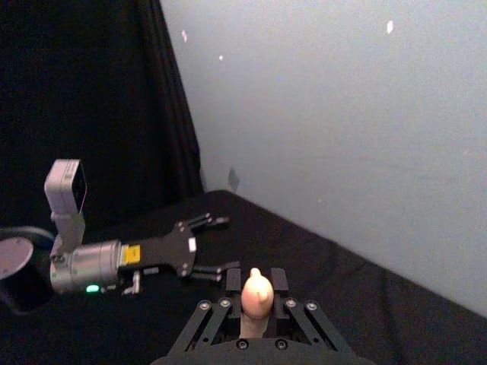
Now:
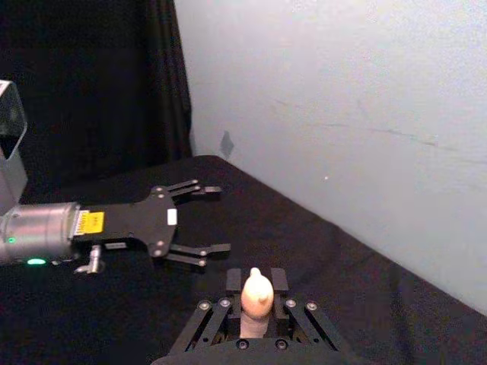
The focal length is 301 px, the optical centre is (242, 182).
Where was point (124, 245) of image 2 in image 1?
[157, 269]
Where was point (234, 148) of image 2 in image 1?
[240, 182]
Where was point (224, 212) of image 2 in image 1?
[236, 239]
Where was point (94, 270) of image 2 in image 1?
[137, 291]
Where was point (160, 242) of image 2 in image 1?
[185, 265]
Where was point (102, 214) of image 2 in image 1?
[138, 246]
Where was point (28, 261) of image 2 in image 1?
[87, 288]
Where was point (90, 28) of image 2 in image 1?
[108, 92]
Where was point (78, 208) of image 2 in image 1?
[120, 244]
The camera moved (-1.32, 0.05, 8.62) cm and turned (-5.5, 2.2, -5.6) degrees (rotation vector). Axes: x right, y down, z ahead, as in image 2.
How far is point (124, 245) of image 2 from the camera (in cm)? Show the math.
In image 1: (157, 269)
Lens distortion: small
With the camera's turn undone = (157, 269) rotated by (5.5, -2.2, 5.6) degrees = (140, 230)
Disparity in x = 140 - 124 = 16 px
Pixels from centre = 140 - 242 = -102 px
Depth = (focal length * move right - pixels from centre * move ahead) / disparity = (301 * (-1.32) - (-102) * 8.62) / 16 = (-397.32 - (-879.24)) / 16 = 481.92 / 16 = 30.1 cm
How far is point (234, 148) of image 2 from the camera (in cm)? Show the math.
In image 1: (240, 182)
Lens distortion: small
With the camera's turn undone = (240, 182) rotated by (5.5, -2.2, 5.6) degrees = (230, 152)
Disparity in x = 230 - 234 = -4 px, too small to triangulate
Estimated depth: about 74.0 cm
